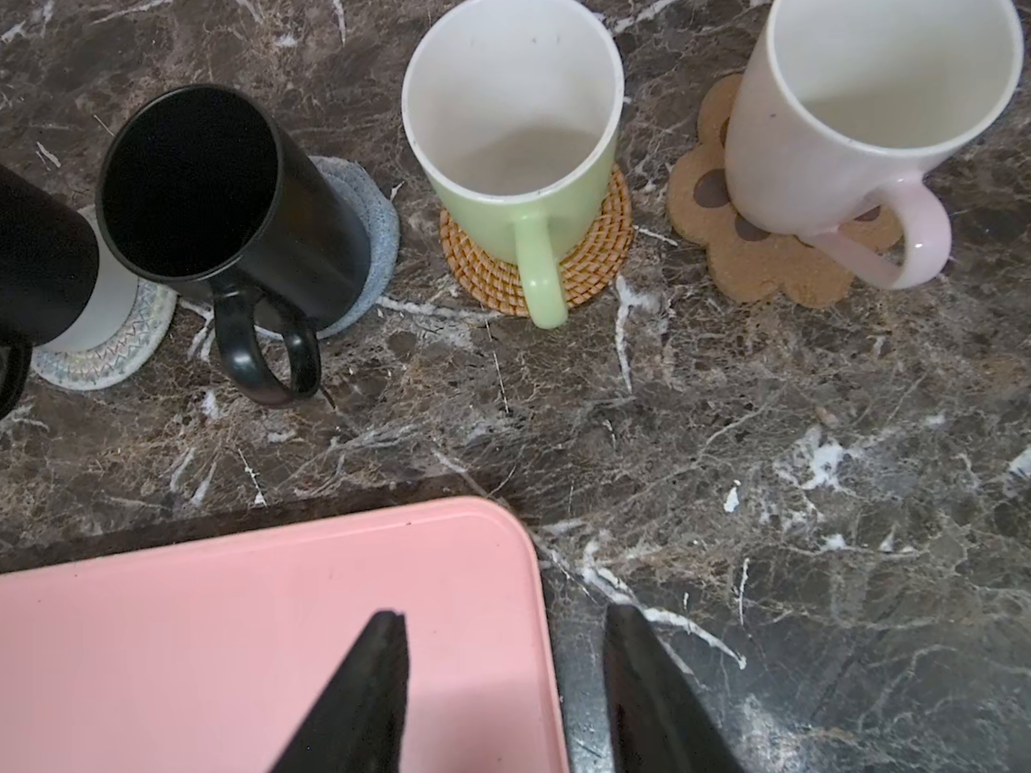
Input: is the black cup near 225,219 over 3 cm wide
Output: yes
Input: Tell me how far into the scene the rattan coaster near 596,259 sits, measured from the camera. In cm, please. Use a full sentence.
Output: In this image, the depth of the rattan coaster near 596,259 is roughly 29.2 cm.
Input: The black cup near 225,219 is how far from the camera? In cm, please. Use a full sentence.
Output: The black cup near 225,219 has a depth from the camera of 28.9 cm.
Input: Please estimate how far the white-pink cup near 887,57 lies from the blue-grey coaster near 364,199. In cm, please. Use a full sentence.
Output: The distance from the white-pink cup near 887,57 to the blue-grey coaster near 364,199 is 25.8 cm.
